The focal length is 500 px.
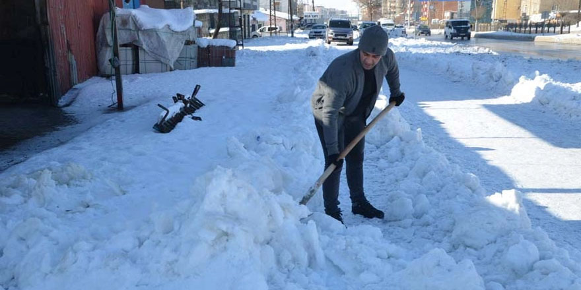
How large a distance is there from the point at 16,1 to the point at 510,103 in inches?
405

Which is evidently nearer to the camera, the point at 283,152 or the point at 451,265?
the point at 451,265

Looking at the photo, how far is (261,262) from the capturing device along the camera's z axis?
10.2ft

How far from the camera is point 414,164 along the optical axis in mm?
5559

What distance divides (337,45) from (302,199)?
2769 cm

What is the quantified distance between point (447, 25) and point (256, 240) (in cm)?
4170

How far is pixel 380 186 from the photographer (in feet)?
17.4

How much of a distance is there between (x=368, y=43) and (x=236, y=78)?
403 inches

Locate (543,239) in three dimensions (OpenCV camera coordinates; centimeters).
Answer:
(175, 65, 347)

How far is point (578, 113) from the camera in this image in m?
8.17

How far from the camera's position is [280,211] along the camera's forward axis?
3.41 metres

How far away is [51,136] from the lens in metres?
7.36

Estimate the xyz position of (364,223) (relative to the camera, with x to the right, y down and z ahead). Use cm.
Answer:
(64, 68, 435)

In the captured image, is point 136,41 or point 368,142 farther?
point 136,41

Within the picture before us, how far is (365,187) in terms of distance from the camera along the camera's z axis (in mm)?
5324

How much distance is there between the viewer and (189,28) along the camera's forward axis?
15.5 meters

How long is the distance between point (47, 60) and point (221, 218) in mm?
7908

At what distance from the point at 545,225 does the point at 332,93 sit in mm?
2174

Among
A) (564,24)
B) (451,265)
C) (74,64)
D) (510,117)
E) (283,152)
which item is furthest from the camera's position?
(564,24)

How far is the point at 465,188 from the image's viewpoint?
14.9ft

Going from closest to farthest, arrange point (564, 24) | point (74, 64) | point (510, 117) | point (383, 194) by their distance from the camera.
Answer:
point (383, 194) → point (510, 117) → point (74, 64) → point (564, 24)

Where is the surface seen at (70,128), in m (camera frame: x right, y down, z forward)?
(-3.49, -0.27, 7.94)
